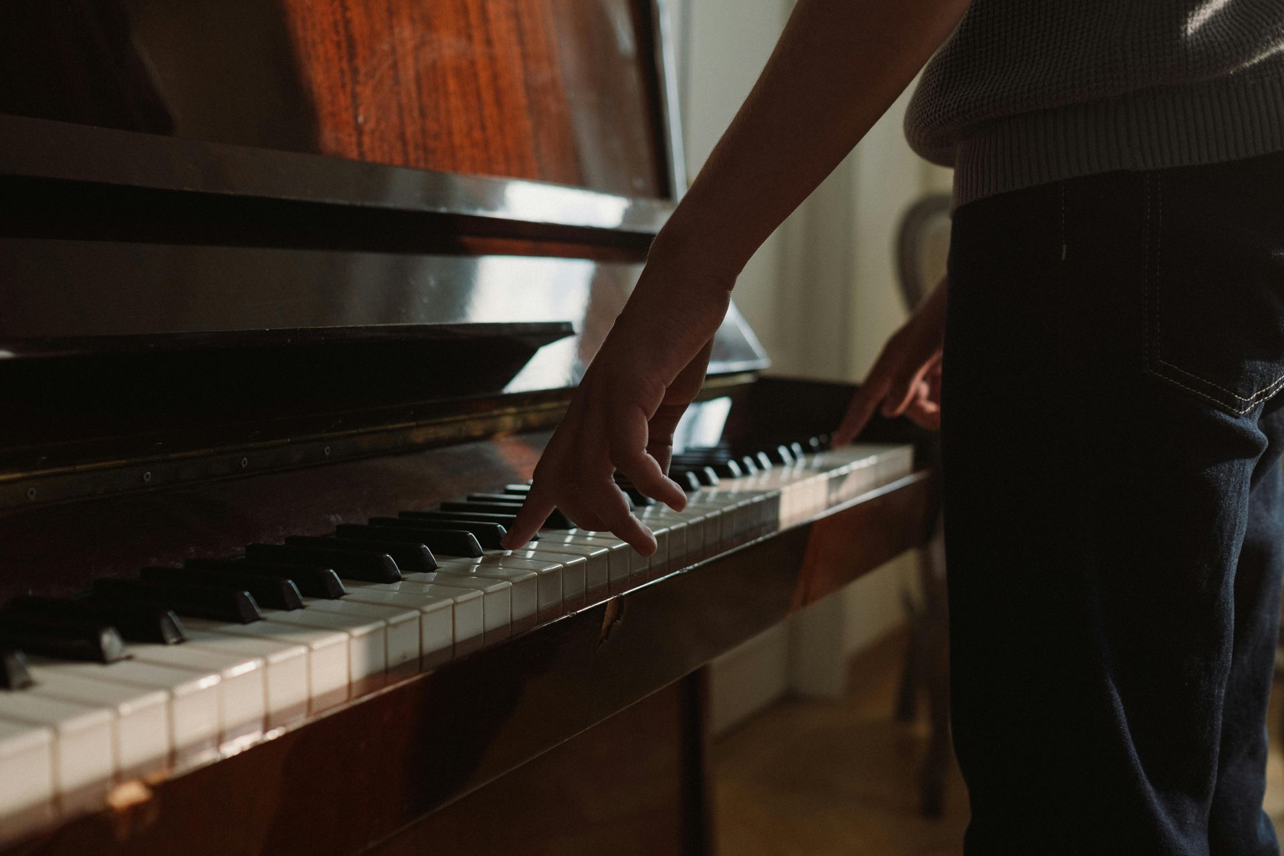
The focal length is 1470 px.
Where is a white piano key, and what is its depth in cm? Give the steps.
Position in the image: (180, 701)
Edge pixels: (33, 661), (219, 731)
Span in pixels = sqrt((219 - 33)^2 + (731 - 661)^2) = 199 px
True span ≈ 6.4 cm
Depth = focal length * true span / span in pixels = 1470 * 6.4 / 199 = 47.3 cm
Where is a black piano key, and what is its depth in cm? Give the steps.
Position in the image: (182, 598)
Edge pixels: (94, 586), (262, 615)
Span in pixels = sqrt((262 - 94)^2 + (615 - 586)^2) = 170 px
True span ≈ 6.3 cm
Depth = focal length * true span / span in pixels = 1470 * 6.3 / 170 = 54.5 cm
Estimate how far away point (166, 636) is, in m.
0.50
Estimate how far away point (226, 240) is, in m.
0.70
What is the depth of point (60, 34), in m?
0.65
